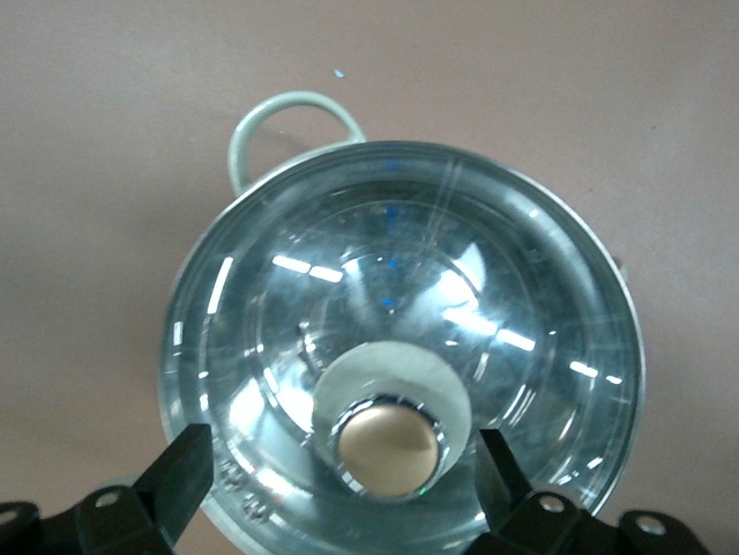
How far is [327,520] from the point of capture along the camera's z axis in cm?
24.4

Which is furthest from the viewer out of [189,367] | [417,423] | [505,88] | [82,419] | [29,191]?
[82,419]

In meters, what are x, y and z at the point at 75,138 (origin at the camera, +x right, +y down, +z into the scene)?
(-0.234, -0.113, 0.348)

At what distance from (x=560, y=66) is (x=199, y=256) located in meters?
0.286

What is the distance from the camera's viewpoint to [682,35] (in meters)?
0.317

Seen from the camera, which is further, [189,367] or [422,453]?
[189,367]

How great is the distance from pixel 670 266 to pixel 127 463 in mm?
471

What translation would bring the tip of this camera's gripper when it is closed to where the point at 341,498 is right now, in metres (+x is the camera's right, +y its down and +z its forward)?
(-0.007, 0.057, 0.082)

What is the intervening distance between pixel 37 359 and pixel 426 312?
1.078ft

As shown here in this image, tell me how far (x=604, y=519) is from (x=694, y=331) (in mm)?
171

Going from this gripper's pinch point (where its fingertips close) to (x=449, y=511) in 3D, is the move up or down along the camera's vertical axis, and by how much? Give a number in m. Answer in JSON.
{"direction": "down", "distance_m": 0.059}

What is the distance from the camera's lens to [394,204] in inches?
9.98

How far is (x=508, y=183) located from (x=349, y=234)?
0.105m

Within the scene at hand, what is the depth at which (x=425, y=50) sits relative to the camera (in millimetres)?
327

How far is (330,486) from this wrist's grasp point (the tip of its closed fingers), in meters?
0.100

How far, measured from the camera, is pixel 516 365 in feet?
0.959

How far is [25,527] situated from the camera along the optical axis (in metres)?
0.095

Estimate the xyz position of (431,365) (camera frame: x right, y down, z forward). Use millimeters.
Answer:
(24, 35, 189)

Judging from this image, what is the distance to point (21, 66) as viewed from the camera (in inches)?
13.49

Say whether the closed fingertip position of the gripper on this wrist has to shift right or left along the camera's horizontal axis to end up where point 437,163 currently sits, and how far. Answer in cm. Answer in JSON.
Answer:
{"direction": "right", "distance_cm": 4.1}

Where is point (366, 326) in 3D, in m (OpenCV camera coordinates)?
(-0.005, 0.031, 0.317)

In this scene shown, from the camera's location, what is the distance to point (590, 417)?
23.7 cm

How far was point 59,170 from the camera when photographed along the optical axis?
1.155 feet

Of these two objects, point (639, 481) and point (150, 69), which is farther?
point (639, 481)

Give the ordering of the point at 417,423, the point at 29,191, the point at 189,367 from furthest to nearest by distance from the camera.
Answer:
the point at 29,191
the point at 189,367
the point at 417,423

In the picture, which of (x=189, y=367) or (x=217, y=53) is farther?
(x=217, y=53)

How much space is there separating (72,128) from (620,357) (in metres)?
0.412
